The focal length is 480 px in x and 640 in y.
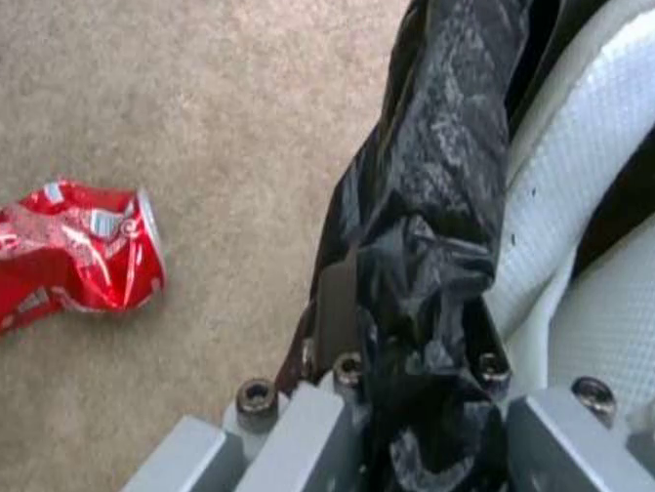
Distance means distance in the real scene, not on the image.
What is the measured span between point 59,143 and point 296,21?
21.8cm

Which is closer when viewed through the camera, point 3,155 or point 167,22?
point 3,155

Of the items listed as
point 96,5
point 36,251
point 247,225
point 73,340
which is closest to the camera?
point 36,251

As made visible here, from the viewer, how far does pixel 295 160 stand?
411 mm

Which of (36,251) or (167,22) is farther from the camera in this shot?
(167,22)

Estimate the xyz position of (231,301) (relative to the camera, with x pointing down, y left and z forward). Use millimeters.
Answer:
(32, 73, 367)

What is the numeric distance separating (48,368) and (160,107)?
175 millimetres

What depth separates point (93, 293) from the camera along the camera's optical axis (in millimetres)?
314

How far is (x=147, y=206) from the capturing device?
1.073 ft

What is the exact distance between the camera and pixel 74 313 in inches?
13.63

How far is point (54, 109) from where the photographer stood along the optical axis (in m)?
0.392

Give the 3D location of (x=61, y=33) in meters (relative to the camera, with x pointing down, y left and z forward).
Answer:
(-0.135, 0.225, 0.414)

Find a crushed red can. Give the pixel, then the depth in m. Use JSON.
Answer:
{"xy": [49, 252], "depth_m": 0.307}

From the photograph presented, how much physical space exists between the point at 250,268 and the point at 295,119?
0.366 feet

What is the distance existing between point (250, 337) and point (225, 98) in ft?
0.527

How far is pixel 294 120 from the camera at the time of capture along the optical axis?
16.65 inches

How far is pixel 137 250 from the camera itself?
320mm

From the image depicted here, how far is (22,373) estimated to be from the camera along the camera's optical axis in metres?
0.330

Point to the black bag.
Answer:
[435, 200]
